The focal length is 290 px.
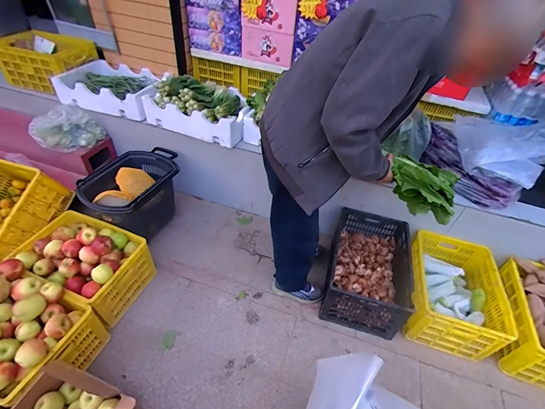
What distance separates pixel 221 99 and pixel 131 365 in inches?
57.64

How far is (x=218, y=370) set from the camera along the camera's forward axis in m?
1.277

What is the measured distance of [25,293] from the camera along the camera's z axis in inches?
44.24

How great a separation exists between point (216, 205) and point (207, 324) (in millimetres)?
848

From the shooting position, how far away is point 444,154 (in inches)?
58.81

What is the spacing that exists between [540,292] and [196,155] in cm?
198.1

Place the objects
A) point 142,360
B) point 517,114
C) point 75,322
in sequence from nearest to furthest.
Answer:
point 75,322 < point 142,360 < point 517,114

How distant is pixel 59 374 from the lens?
102.7 cm

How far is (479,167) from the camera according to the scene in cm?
133.1

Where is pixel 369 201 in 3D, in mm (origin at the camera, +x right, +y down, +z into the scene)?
(538, -18, 1607)

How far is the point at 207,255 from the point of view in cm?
176.0

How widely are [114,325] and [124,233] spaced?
438mm

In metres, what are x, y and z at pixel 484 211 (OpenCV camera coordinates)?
(1.036, 0.032, 1.408)

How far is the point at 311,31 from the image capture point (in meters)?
1.608

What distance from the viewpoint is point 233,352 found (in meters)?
1.331

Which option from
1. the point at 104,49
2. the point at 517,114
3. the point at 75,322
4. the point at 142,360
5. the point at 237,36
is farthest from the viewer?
the point at 104,49

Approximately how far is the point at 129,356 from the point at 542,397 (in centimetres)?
186.2

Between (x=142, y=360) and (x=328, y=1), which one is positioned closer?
(x=142, y=360)

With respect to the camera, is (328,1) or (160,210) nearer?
(328,1)

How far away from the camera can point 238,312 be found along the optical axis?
146.3 cm

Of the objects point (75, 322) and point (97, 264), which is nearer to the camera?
point (75, 322)

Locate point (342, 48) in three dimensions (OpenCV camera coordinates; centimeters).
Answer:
(18.1, -40.4, 74.9)

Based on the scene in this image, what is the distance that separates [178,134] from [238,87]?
0.535 m
